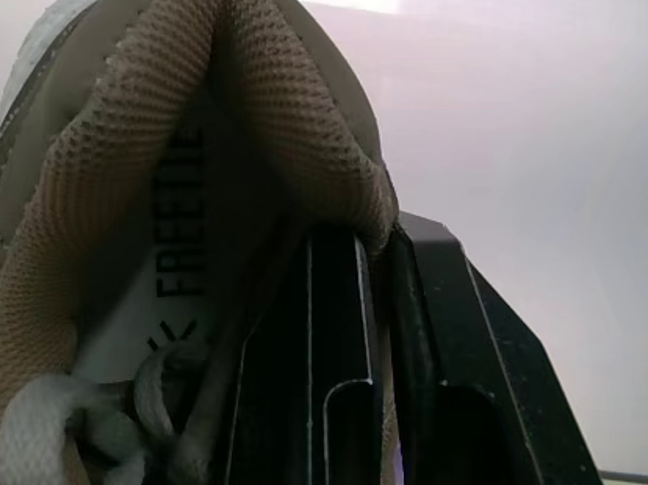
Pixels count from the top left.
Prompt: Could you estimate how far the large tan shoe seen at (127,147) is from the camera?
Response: Approximately 7.2 cm.

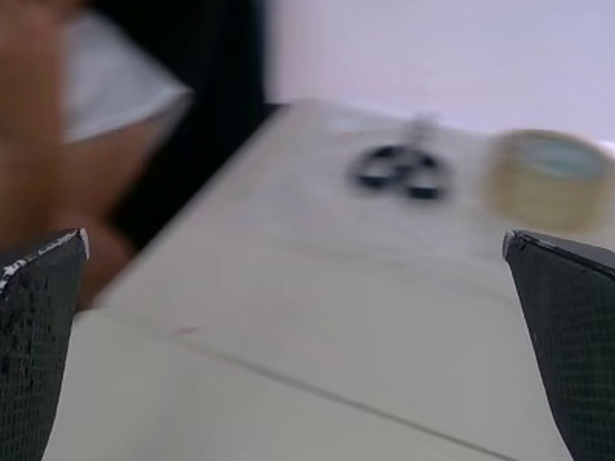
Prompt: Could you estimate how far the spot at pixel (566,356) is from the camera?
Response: Approximately 8.9 cm.

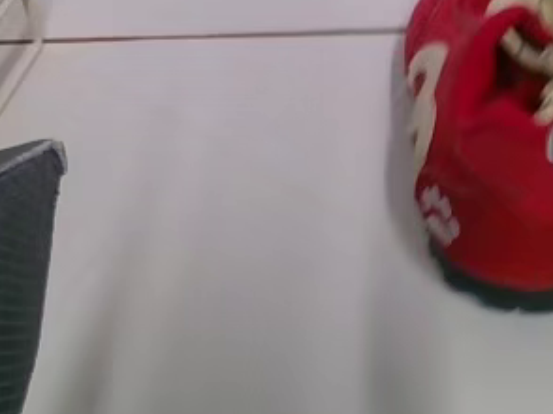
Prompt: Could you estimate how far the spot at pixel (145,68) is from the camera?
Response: Approximately 30.0 cm.

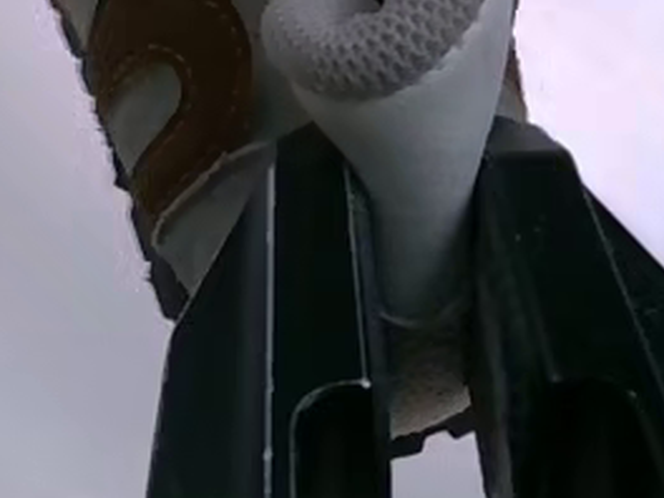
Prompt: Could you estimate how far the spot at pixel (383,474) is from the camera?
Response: Approximately 6.8 cm.

